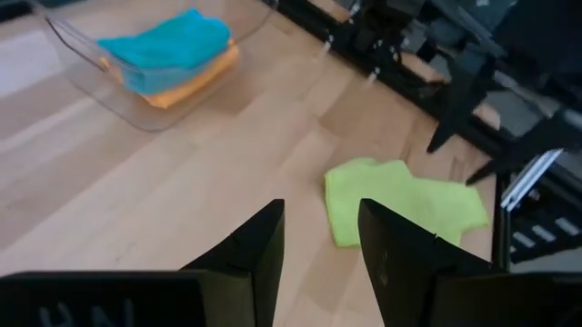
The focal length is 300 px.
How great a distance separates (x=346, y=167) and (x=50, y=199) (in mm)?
323

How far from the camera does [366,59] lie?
576 millimetres

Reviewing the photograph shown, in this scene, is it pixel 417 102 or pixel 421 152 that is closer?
pixel 421 152

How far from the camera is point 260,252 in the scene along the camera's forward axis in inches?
2.69

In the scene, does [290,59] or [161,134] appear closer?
[161,134]

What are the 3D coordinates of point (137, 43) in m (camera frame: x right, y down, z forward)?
(-0.188, -0.148, 0.351)

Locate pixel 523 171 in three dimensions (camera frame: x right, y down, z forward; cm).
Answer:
(40.2, 0.9, 50.9)

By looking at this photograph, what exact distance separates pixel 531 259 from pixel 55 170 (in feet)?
2.868

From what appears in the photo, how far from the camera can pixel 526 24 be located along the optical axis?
0.180 metres

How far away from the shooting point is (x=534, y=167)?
0.497 m

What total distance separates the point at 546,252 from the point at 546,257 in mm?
14

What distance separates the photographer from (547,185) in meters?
0.551

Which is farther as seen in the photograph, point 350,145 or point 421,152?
point 421,152

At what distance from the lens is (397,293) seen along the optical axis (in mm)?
74

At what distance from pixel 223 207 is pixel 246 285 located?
28.3 centimetres

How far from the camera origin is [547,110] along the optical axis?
219 millimetres

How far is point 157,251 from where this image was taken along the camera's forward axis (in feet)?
0.934

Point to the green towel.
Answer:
(399, 204)
